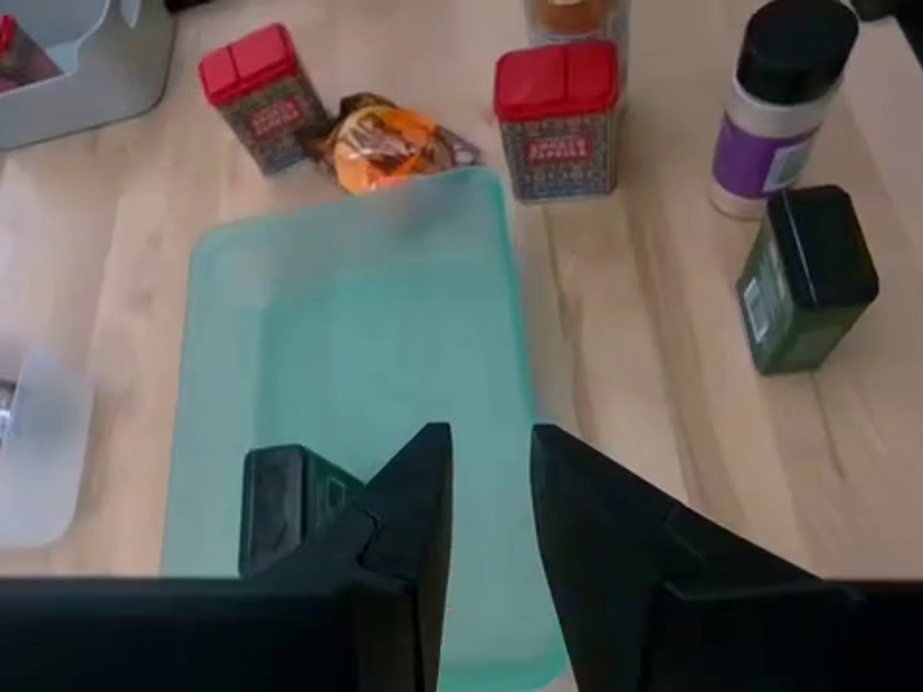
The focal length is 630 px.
The gripper is lined up with the black lid at (798, 41) once it moves 15 cm to the right and 9 cm up.
Counting only the direction the gripper points, the black lid at (798, 41) is ahead of the jaw tips by 20 cm.
